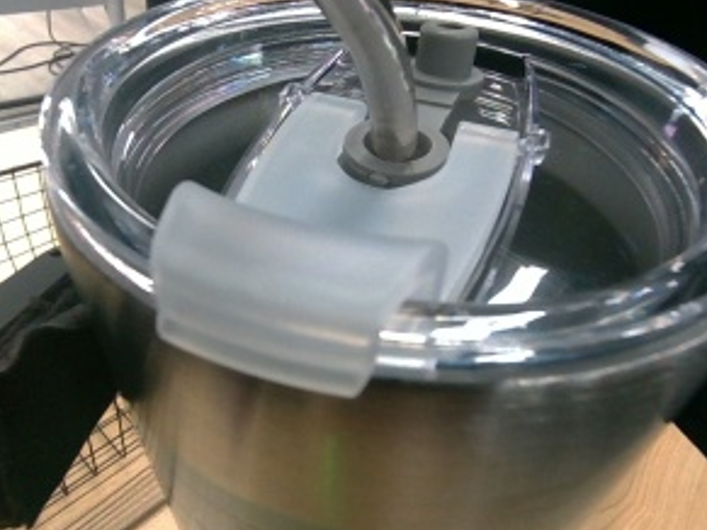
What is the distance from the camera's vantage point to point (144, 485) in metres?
0.239

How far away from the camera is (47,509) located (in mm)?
224

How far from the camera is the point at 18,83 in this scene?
5.883 ft

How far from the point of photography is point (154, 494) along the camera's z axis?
0.236 m

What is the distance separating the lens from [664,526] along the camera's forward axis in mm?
262

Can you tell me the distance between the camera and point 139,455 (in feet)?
0.816

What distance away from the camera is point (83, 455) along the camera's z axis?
24.3 cm

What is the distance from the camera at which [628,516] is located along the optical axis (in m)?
0.260

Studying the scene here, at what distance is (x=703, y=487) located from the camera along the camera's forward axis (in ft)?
0.908
